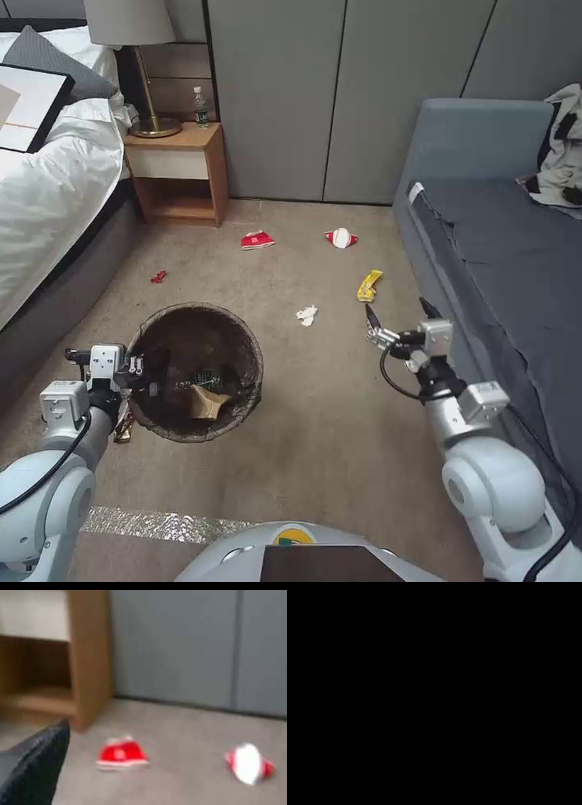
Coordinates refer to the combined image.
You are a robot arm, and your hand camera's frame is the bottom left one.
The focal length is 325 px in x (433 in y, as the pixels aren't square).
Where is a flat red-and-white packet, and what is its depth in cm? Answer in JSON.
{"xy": [123, 755], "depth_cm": 106.9}
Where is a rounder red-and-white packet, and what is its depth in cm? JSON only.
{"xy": [248, 763], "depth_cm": 103.7}
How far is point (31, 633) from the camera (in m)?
1.12
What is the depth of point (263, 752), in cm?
115.3
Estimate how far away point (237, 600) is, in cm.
126.0
